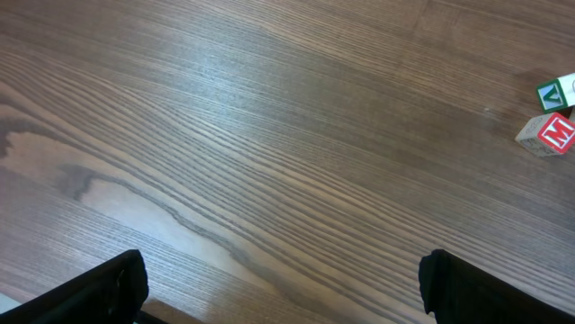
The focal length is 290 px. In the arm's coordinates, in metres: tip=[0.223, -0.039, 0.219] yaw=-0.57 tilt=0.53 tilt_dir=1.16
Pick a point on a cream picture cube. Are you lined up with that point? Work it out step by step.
Cream picture cube: at (545, 136)
Where the gripper would land: (306, 207)
Gap right in the image ≈ 0.228 m
Gap up in the image ≈ 0.074 m
Image right, in the arm's axes = (cos(yaw), sin(yaw)) = (cos(-0.57), sin(-0.57)) = (0.842, -0.540)
Image up, in the arm's axes = (-sin(yaw), cos(yaw)) = (0.540, 0.842)
Move = gap right × image right + gap up × image up = 0.228 × (0.842, -0.540) + 0.074 × (0.540, 0.842) = (0.232, -0.061) m
New position = tip + move = (0.223, -0.039) + (0.232, -0.061) = (0.455, -0.100) m
Distance to move = √(0.232² + (-0.061)²) = 0.240 m
Lined up (within 0.02 m)? 0.240 ≥ 0.02, so no
